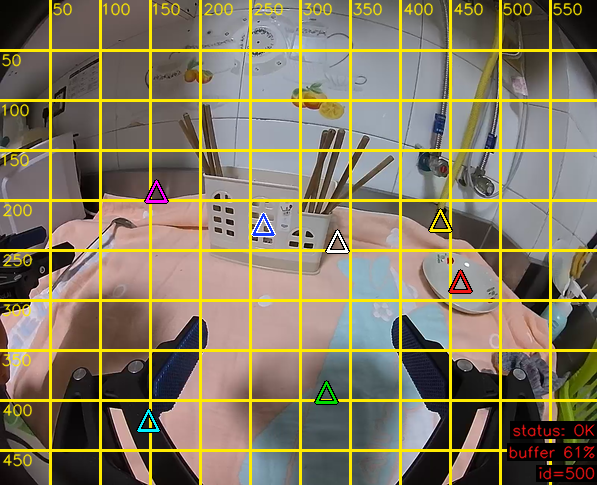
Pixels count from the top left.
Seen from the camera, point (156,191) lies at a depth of 43.0 cm.
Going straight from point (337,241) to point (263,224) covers 18.9 cm.
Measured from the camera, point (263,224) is 32.7 cm away.
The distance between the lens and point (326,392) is 21.0 cm.
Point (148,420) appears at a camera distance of 4.0 cm.
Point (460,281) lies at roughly 38.4 cm from the camera.
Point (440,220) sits 43.8 cm from the camera.
